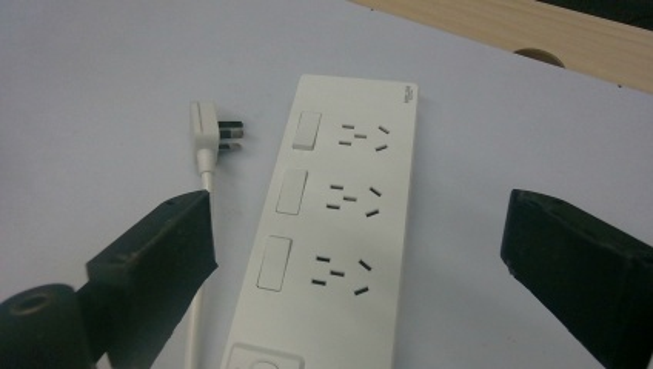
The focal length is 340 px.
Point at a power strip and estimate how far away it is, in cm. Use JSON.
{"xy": [316, 317], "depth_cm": 17.3}
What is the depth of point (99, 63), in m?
0.306
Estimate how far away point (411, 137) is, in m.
0.211
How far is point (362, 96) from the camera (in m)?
0.227
